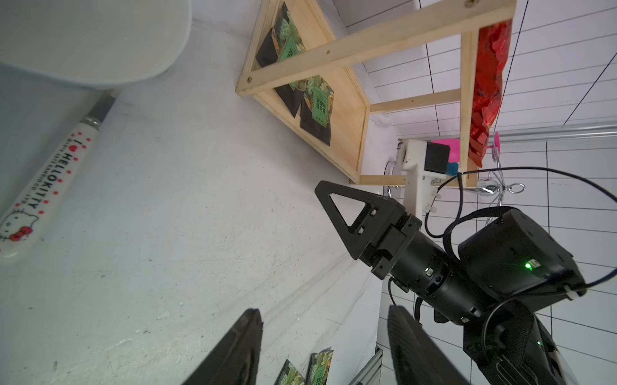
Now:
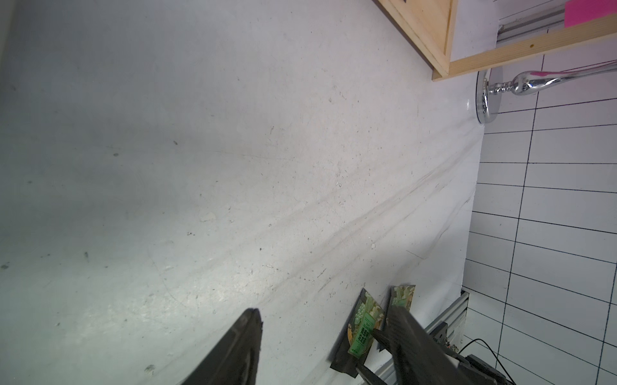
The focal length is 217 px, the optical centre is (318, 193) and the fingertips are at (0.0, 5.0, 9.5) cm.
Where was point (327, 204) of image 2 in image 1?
[262, 289]
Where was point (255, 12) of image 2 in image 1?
[225, 162]
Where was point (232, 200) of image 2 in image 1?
[185, 298]
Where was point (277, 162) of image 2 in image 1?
[226, 262]
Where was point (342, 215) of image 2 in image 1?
[274, 296]
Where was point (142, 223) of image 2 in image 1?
[109, 329]
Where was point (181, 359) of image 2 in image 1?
out of view
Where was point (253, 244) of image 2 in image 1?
[196, 333]
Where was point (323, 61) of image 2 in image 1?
[269, 184]
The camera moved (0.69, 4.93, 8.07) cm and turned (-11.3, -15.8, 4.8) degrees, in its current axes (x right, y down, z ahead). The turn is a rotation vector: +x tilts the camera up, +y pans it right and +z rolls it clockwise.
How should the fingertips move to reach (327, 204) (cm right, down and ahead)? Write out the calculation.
Match in image 1: (262, 289)
Lens distortion: small, but non-square pixels can throw off triangulation
Depth ≈ 22.0 cm
Right of the camera = (x - centre x) · depth / focal length = (327 - 318) · 22.0 / 217 = 0.9 cm
Down from the camera = (y - centre y) · depth / focal length = (204 - 193) · 22.0 / 217 = 1.1 cm
Offset = (right, down, depth) - fingertips = (0.9, 1.1, 22.0) - (0.0, 5.0, 9.5) = (0.9, -3.9, 12.5) cm
If I closed now, would that point be between the fingertips? no
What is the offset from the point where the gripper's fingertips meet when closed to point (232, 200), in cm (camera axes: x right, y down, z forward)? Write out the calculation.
Match in image 1: (185, 298)
Lens distortion: small, but non-square pixels can throw off triangulation
Depth ≈ 15.6 cm
Right of the camera = (x - centre x) · depth / focal length = (232 - 318) · 15.6 / 217 = -6.2 cm
Down from the camera = (y - centre y) · depth / focal length = (200 - 193) · 15.6 / 217 = 0.5 cm
Offset = (right, down, depth) - fingertips = (-6.2, 0.5, 15.6) - (0.0, 5.0, 9.5) = (-6.2, -4.5, 6.1) cm
If I closed now, would that point be between the fingertips? no
